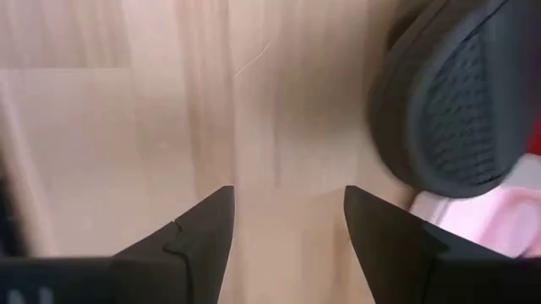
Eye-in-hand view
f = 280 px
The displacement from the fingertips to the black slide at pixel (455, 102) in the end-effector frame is 6 cm to the right, 4 cm up and 1 cm forward.
